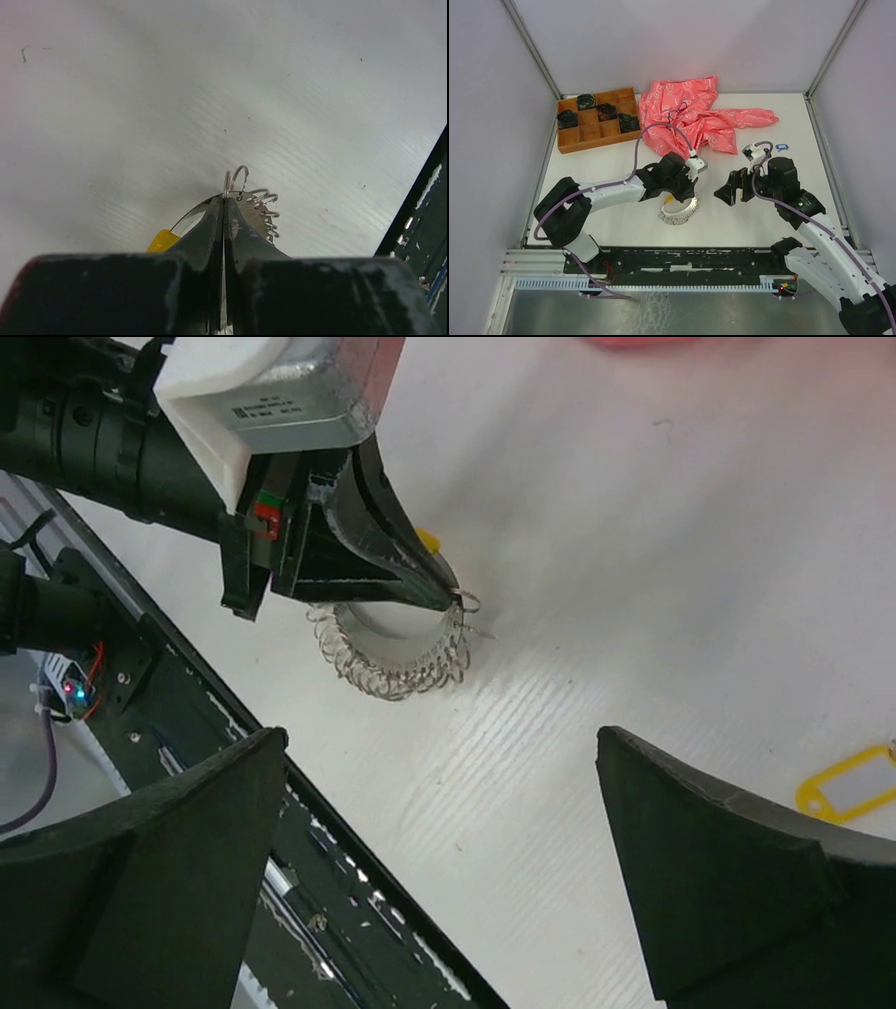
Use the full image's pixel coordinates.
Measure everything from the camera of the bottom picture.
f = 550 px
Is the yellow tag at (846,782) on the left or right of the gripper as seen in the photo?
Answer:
right
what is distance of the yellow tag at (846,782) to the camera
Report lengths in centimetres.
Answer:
24
